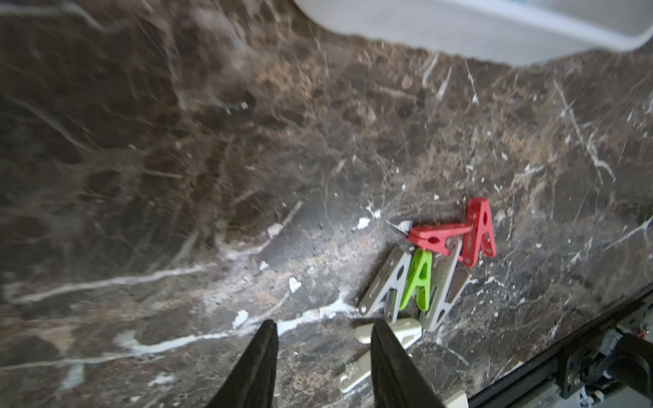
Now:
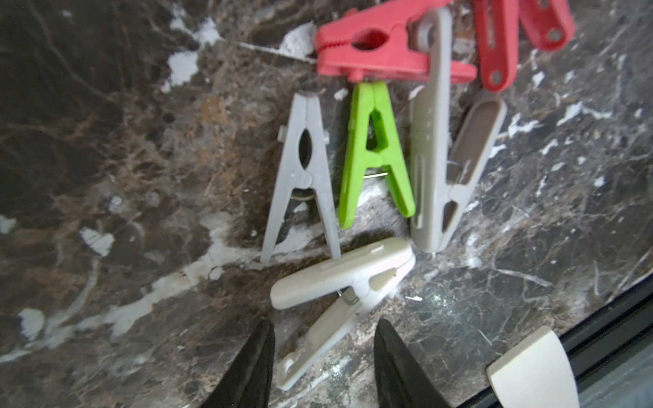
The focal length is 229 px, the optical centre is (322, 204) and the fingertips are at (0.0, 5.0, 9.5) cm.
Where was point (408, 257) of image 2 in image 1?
[419, 331]
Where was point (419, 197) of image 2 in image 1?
[431, 303]
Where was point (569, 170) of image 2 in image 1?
[485, 305]
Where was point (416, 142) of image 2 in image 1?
[436, 280]
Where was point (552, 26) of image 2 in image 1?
[489, 249]
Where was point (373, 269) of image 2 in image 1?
[406, 333]
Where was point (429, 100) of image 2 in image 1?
[447, 266]
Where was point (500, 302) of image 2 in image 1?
[445, 368]
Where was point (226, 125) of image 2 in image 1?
[368, 249]
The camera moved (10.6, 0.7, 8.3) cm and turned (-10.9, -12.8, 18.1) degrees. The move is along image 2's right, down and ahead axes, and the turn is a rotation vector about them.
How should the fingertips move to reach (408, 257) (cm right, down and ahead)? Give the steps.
In image 1: (419, 331)
Lens distortion: small
Corrected for the turn = (419, 331) rotated by (10.9, 12.8, -18.1) degrees = (508, 247)
Shift in x = 508 - 408 = 100 px
Pixels from centre = 508 - 322 = 186 px
Depth = (focal length * move right - pixels from centre * move ahead) / shift = (229 * 10.6 - 186 * 8.3) / 100 = (2427.4 - 1543.8) / 100 = 883.6 / 100 = 8.8 cm
Right of the camera ≈ 3.3 cm
Down from the camera ≈ 1.9 cm
From the fingertips = (right, down, depth) - fingertips = (3.3, 1.9, 8.8) - (0.0, 5.0, 9.5) = (3.3, -3.1, -0.7) cm
Between the fingers? no
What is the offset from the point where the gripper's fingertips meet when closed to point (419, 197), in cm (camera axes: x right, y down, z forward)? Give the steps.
In image 1: (431, 303)
Lens distortion: small
Corrected for the turn = (431, 303) rotated by (10.9, 12.8, -18.1) degrees = (517, 216)
Shift in x = 517 - 419 = 98 px
Pixels from centre = 517 - 322 = 195 px
Depth = (focal length * move right - pixels from centre * move ahead) / shift = (229 * 10.6 - 195 * 8.3) / 98 = (2427.4 - 1618.5) / 98 = 808.9 / 98 = 8.3 cm
Right of the camera = (x - centre x) * depth / focal length = (419 - 322) * 8.3 / 229 = 3.5 cm
Down from the camera = (y - centre y) * depth / focal length = (197 - 204) * 8.3 / 229 = -0.3 cm
From the fingertips = (right, down, depth) - fingertips = (3.5, -0.3, 8.3) - (0.0, 5.0, 9.5) = (3.5, -5.3, -1.2) cm
Between the fingers? no
